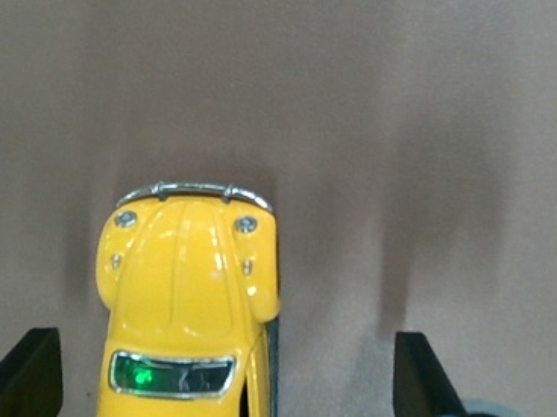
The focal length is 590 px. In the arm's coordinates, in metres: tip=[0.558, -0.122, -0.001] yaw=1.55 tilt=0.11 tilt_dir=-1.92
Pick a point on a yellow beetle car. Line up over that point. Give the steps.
Yellow beetle car: at (185, 250)
Where the gripper would land: (233, 346)
Gap right in the picture: about -0.008 m
Gap up in the picture: about 0.033 m
Picture right, in the arm's axes = (cos(yaw), sin(yaw)) = (cos(1.55), sin(1.55)) = (0.021, 1.000)
Picture up, in the arm's axes = (-sin(yaw), cos(yaw)) = (-1.000, 0.021)
Move = gap right * picture right + gap up * picture up = -0.008 * (0.021, 1.000) + 0.033 * (-1.000, 0.021) = (-0.033, -0.007) m
New position = tip + move = (0.558, -0.122) + (-0.033, -0.007) = (0.525, -0.129) m
Length of the move = sqrt((-0.033)^2 + (-0.007)^2) = 0.034 m
Lined up to begin with (within 0.02 m)? 0.034 >= 0.02, so no
